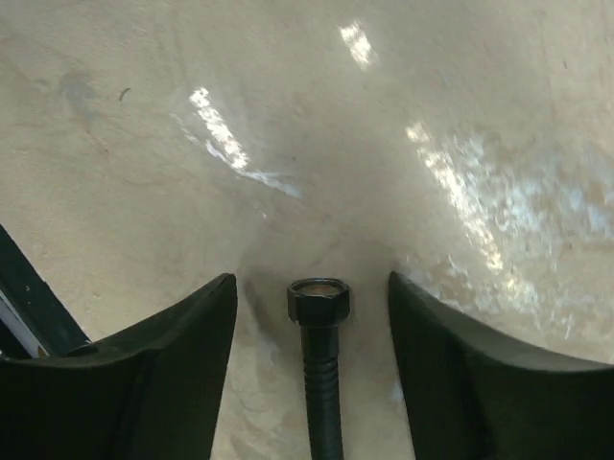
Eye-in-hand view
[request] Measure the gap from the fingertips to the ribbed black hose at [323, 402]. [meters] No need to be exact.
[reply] 0.05 meters
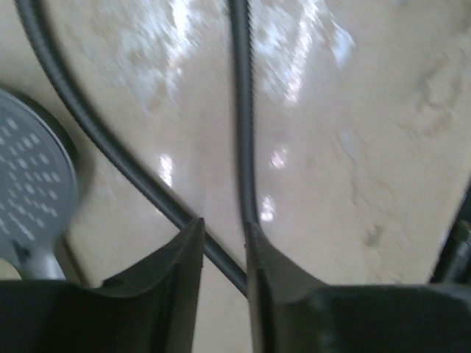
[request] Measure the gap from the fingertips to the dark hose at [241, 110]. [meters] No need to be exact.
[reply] 0.08 meters
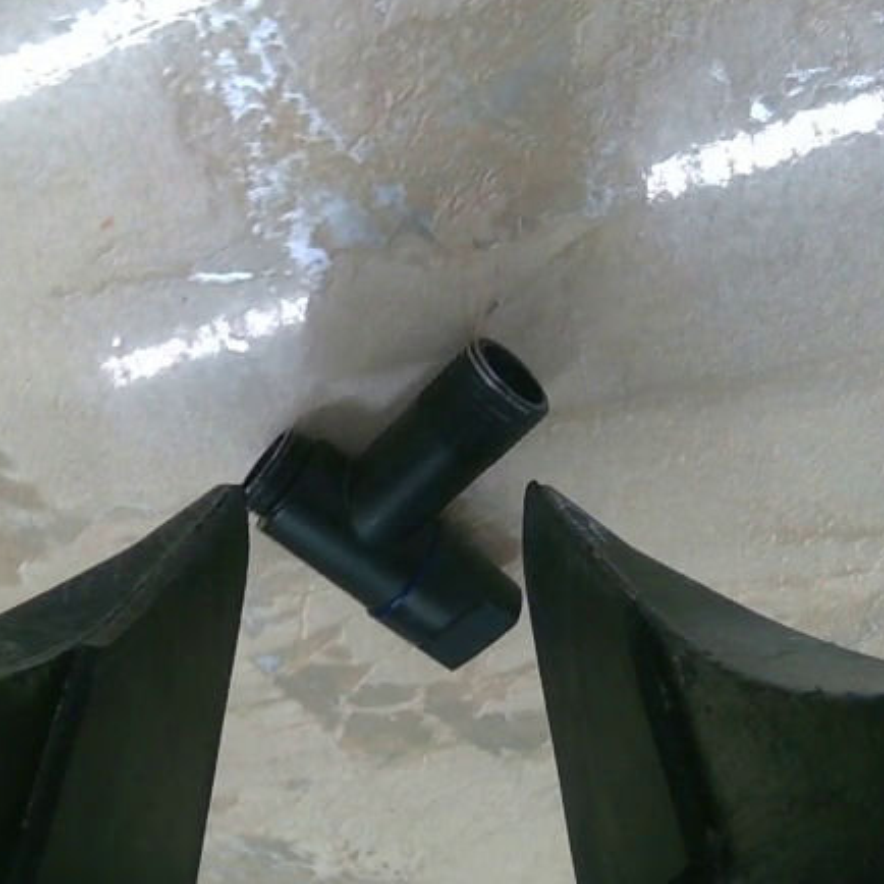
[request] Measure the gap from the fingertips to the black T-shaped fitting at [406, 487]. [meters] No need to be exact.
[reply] 0.01 meters
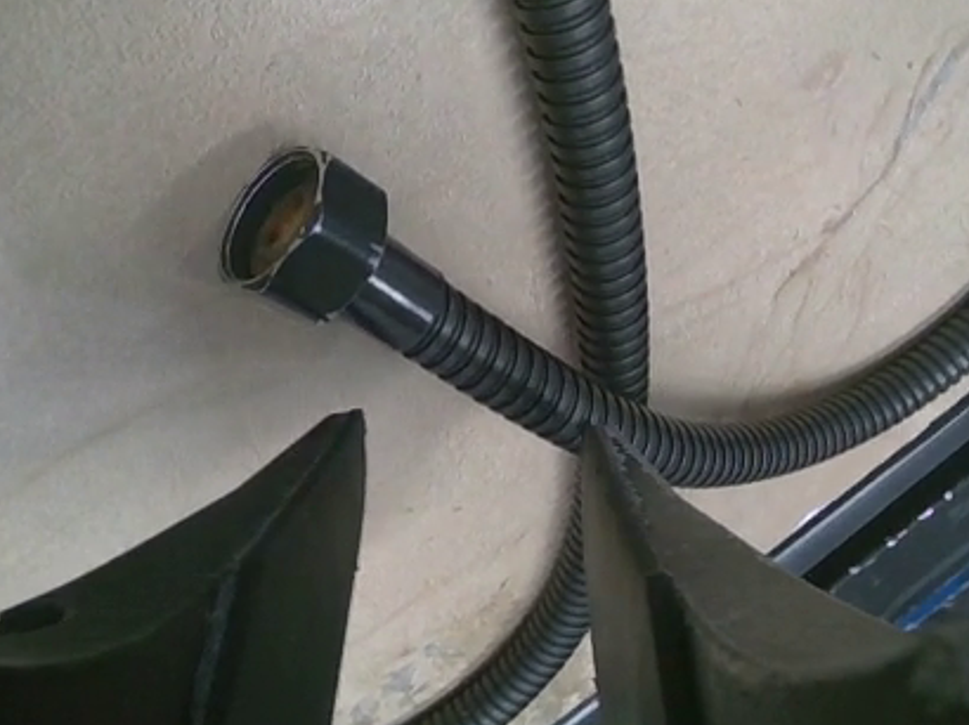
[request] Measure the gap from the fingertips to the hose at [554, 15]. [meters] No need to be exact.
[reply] 0.07 meters
